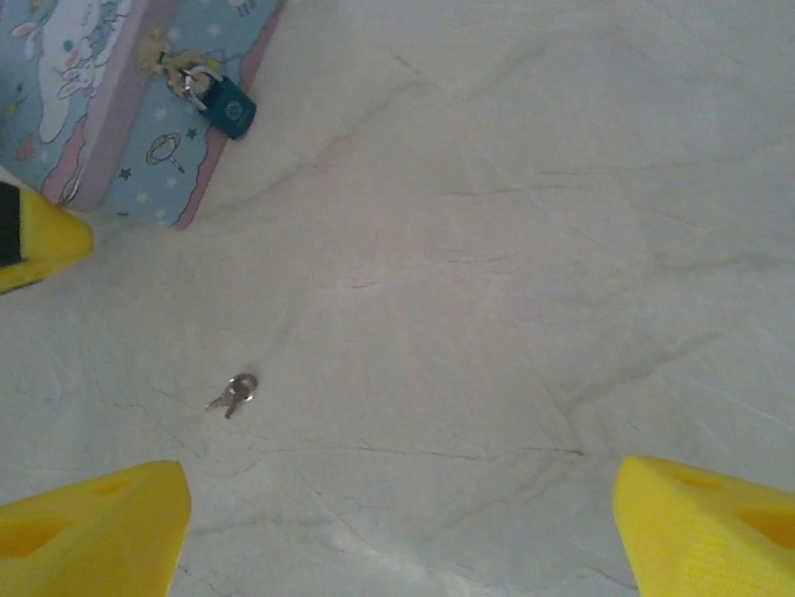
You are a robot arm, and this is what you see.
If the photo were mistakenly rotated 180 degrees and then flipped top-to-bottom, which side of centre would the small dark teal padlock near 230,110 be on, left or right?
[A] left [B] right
[B] right
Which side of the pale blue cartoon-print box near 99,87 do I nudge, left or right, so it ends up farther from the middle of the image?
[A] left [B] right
[B] right
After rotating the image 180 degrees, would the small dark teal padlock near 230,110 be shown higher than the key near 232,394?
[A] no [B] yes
[A] no
